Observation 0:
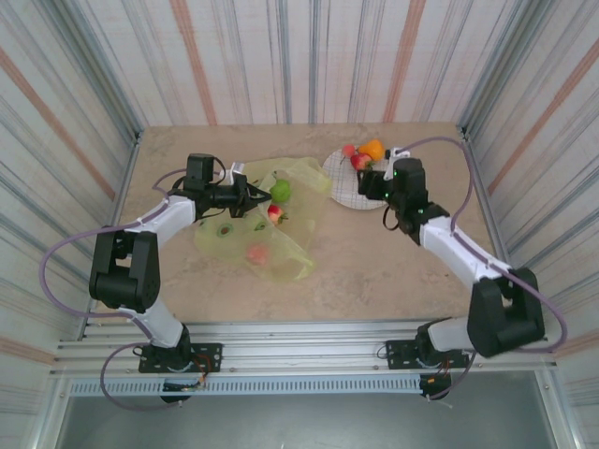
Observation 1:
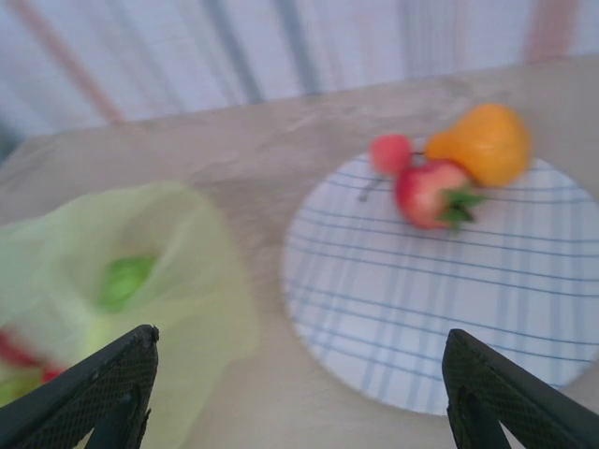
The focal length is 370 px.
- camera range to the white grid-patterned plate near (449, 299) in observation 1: 28 centimeters
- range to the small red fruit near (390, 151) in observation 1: 33 centimeters
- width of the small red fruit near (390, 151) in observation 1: 4 centimeters
